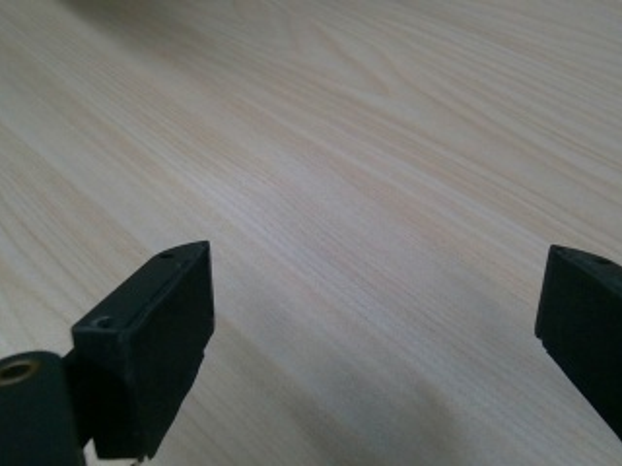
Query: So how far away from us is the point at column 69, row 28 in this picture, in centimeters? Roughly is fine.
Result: 22
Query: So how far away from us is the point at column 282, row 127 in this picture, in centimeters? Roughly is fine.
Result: 19
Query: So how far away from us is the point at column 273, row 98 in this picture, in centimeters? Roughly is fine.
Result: 20
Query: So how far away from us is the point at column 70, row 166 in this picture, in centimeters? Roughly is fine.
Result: 17
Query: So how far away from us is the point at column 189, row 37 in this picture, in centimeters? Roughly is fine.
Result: 22
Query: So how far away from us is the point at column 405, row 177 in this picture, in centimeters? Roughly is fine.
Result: 17
